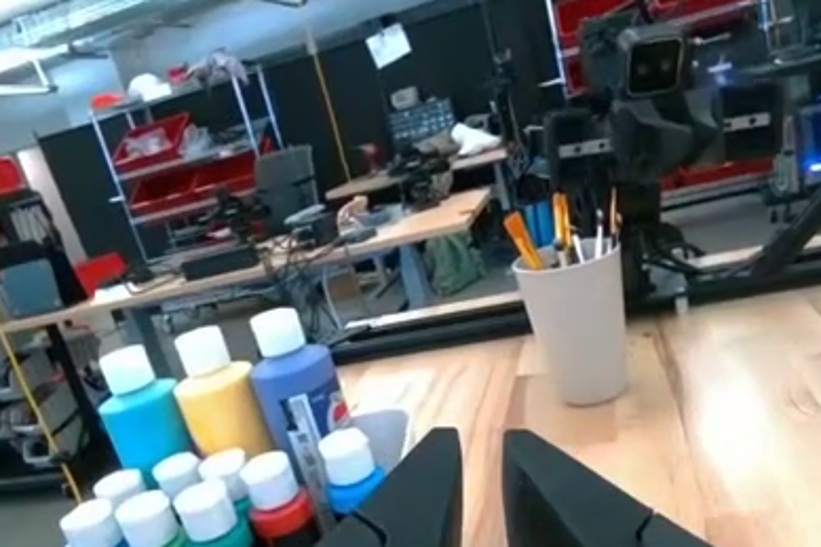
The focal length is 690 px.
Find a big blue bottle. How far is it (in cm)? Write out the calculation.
Pixel: (142, 415)
Endpoints: (123, 350), (155, 463)
Apparent size = √((155 - 123)² + (463 - 350)²) = 117 px
Real size ≈ 7.2 cm
Distance from the camera = focal length · real size / apparent size = 690 · 7.2 / 117 = 42.5 cm
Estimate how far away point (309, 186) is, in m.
3.857
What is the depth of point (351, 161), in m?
4.891
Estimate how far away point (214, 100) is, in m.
4.883
